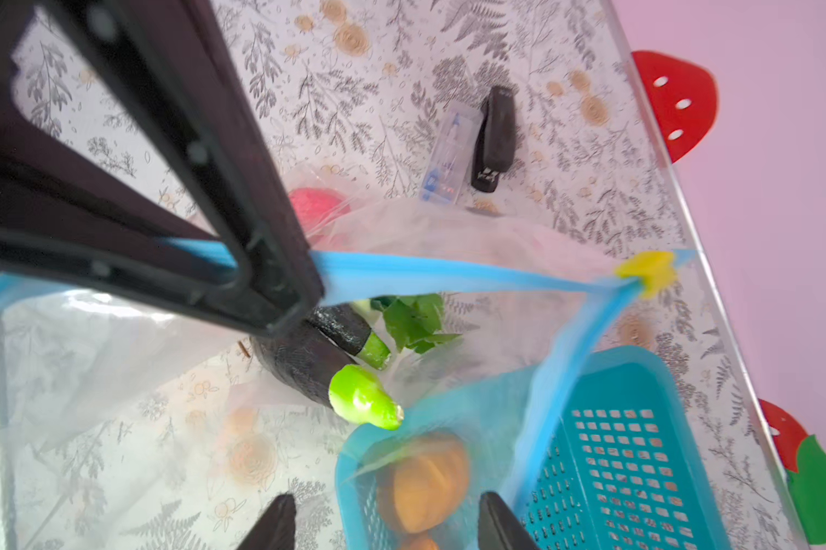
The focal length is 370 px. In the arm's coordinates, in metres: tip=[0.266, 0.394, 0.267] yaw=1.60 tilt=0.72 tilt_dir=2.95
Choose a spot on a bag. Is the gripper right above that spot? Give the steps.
Bag: pixel (51, 478)
Going straight down, the gripper lands at: (332, 433)
Offset right in the image ≈ -0.224 m
Offset up in the image ≈ -0.027 m
Image right, in the arm's axes = (cos(yaw), sin(yaw)) = (cos(1.60), sin(1.60)) = (-0.029, 1.000)
Image up, in the arm's axes = (-sin(yaw), cos(yaw)) = (-1.000, -0.029)
Move = offset right × image right + offset up × image up = -0.224 × (-0.029, 1.000) + (-0.027) × (-1.000, -0.029) = (0.033, -0.223) m
New position = tip + move = (0.266, 0.394) + (0.033, -0.223) = (0.299, 0.171) m
Length of the move = √(0.033² + (-0.223)²) = 0.225 m
Lined up (within 0.02 m)? 0.225 ≥ 0.02, so no
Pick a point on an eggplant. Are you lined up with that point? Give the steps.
Eggplant: pixel (307, 362)
Going straight down, the gripper lands at: (332, 433)
Offset right in the image ≈ -0.023 m
Offset up in the image ≈ 0.049 m
Image right, in the arm's axes = (cos(yaw), sin(yaw)) = (cos(1.60), sin(1.60)) = (-0.029, 1.000)
Image up, in the arm's axes = (-sin(yaw), cos(yaw)) = (-1.000, -0.029)
Move = offset right × image right + offset up × image up = -0.023 × (-0.029, 1.000) + 0.049 × (-1.000, -0.029) = (-0.048, -0.024) m
New position = tip + move = (0.266, 0.394) + (-0.048, -0.024) = (0.218, 0.370) m
Length of the move = √((-0.048)² + (-0.024)²) = 0.054 m
Lined up (within 0.02 m)? 0.054 ≥ 0.02, so no
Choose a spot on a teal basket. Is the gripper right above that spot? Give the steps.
Teal basket: pixel (620, 517)
Going straight down, the gripper lands at: (332, 433)
Offset right in the image ≈ 0.256 m
Offset up in the image ≈ -0.070 m
Image right, in the arm's axes = (cos(yaw), sin(yaw)) = (cos(1.60), sin(1.60)) = (-0.029, 1.000)
Image up, in the arm's axes = (-sin(yaw), cos(yaw)) = (-1.000, -0.029)
Move = offset right × image right + offset up × image up = 0.256 × (-0.029, 1.000) + (-0.070) × (-1.000, -0.029) = (0.063, 0.258) m
New position = tip + move = (0.266, 0.394) + (0.063, 0.258) = (0.329, 0.652) m
Length of the move = √(0.063² + 0.258²) = 0.266 m
Lined up (within 0.02 m)? 0.266 ≥ 0.02, so no
